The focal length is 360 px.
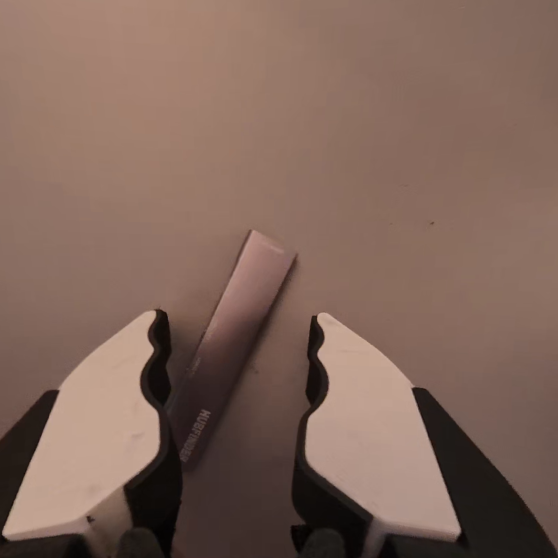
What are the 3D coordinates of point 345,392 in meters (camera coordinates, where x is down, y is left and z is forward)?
(0.029, -0.016, 0.088)

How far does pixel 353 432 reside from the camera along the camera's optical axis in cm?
7.6

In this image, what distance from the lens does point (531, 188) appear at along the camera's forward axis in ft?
0.575

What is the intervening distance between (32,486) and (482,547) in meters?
0.079

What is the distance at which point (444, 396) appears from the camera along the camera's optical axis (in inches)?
6.64

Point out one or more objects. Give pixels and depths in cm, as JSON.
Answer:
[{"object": "hub", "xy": [229, 352], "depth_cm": 15.0}, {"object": "grey bench", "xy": [42, 118], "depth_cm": 14.3}]

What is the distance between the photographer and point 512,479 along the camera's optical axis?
17.4 centimetres

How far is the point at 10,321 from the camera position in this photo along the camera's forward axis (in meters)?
0.138

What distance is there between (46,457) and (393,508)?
0.220 feet

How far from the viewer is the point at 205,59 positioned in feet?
0.506

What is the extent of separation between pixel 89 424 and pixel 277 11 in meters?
0.161

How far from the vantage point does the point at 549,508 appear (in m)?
0.177

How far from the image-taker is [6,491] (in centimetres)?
5.6

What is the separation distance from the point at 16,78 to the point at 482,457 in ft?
0.627

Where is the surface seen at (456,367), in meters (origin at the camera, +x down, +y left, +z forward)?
(0.043, -0.079, 0.170)
